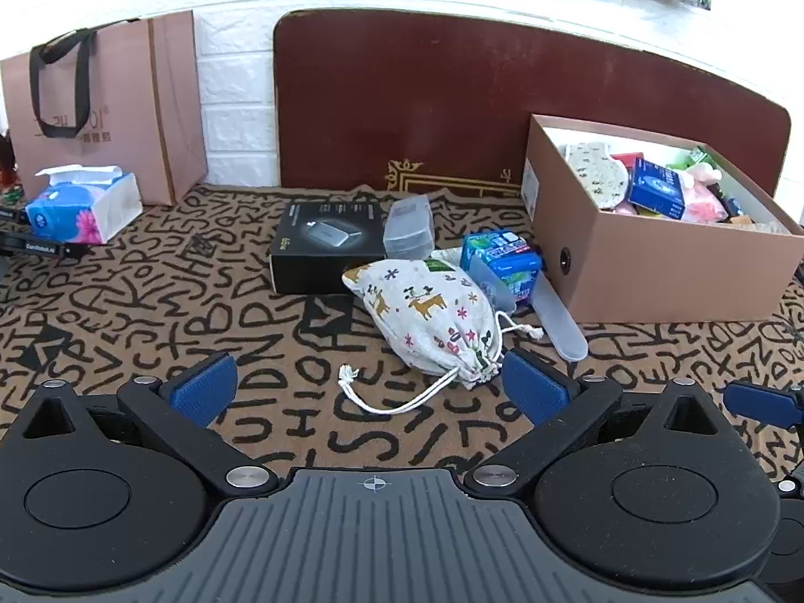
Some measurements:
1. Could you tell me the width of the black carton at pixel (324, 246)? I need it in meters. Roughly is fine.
0.10
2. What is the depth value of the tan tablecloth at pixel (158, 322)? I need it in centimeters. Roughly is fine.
34
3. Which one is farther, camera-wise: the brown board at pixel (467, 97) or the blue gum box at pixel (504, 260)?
brown board
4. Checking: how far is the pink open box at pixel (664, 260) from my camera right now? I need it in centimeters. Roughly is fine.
30
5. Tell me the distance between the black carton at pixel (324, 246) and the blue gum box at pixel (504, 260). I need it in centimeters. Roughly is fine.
16
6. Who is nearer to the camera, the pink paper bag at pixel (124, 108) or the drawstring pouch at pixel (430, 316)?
drawstring pouch
